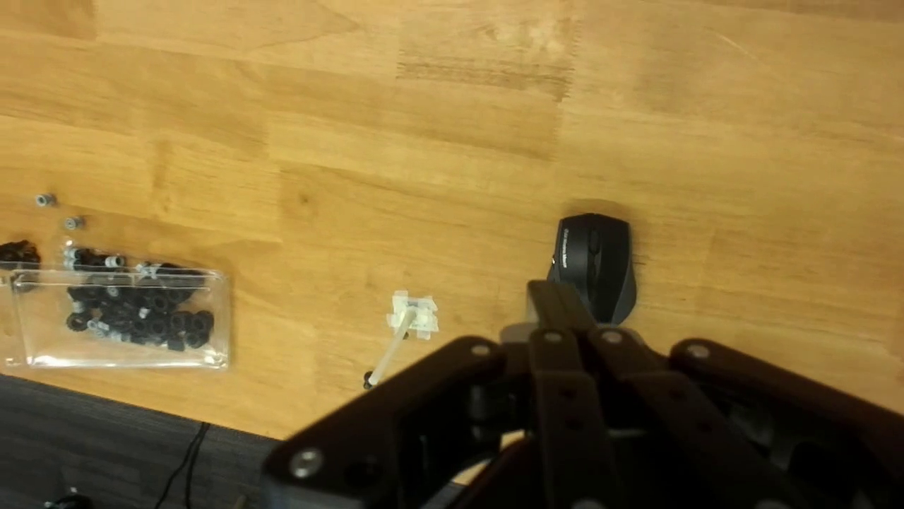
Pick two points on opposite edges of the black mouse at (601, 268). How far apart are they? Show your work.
Real size ≈ 6.6 cm
Edge pixels: (553, 258), (634, 276)
Size in the image = √((634 − 553)² + (276 − 258)²) = 83 px
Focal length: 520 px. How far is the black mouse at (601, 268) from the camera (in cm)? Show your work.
Distance = focal length × real size ÷ size in the image = 520 × 6.6 ÷ 83 = 41.3 cm
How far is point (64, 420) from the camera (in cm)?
176.3
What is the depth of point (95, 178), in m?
0.502
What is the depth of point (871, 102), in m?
0.356
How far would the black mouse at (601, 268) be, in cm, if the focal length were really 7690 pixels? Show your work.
Distance = focal length × real size ÷ size in the image = 7690 × 6.6 ÷ 83 = 611.5 cm
